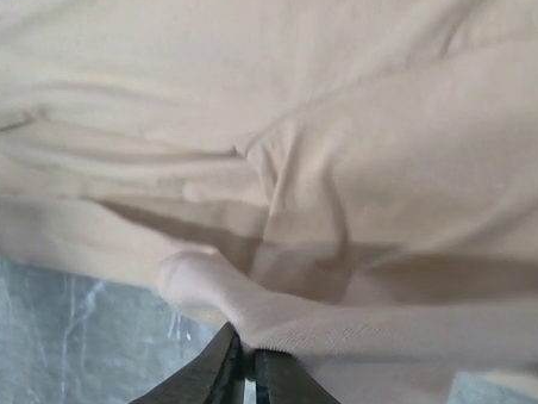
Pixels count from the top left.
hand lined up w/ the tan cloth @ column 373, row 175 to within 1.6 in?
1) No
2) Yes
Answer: 1)
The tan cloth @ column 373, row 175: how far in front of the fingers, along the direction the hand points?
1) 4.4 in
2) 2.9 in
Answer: 1)
